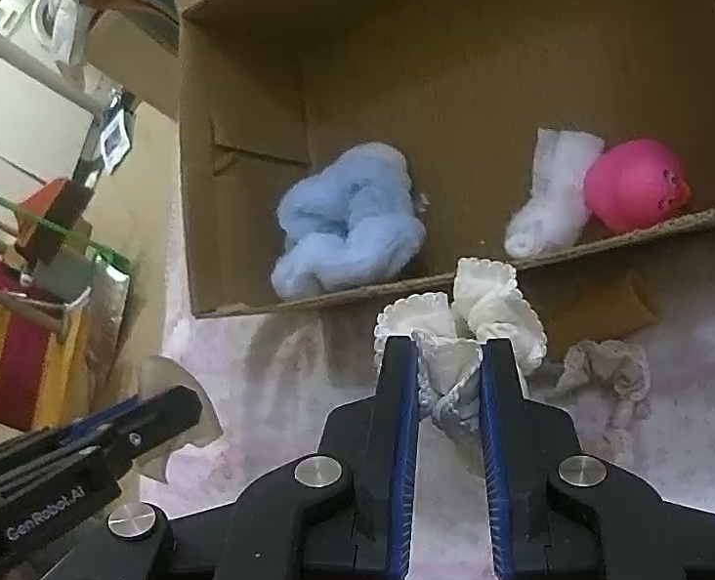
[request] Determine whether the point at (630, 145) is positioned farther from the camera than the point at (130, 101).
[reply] no
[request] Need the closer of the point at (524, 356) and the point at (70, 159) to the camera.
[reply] the point at (524, 356)
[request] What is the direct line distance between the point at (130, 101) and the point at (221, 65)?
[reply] about 95 in
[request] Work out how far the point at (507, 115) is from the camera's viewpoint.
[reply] about 12 in
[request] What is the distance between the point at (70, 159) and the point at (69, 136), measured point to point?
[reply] about 5 in
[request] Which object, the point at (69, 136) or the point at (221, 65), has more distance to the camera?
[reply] the point at (69, 136)
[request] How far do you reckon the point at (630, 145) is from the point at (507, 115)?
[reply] about 3 in
